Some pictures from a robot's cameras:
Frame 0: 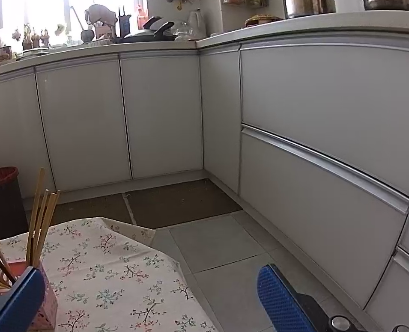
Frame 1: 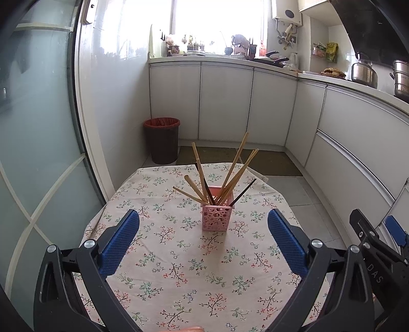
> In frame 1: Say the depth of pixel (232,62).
96.6 centimetres
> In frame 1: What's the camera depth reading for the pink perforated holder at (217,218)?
36.9 centimetres
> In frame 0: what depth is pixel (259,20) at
124.1 centimetres
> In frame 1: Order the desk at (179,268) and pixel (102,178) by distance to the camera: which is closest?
the desk at (179,268)
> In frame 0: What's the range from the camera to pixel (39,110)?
102.7 centimetres
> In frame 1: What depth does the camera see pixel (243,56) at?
125.3 centimetres
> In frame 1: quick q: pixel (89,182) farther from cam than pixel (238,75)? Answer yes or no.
no
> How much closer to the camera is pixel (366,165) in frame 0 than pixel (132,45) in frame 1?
10.5 centimetres
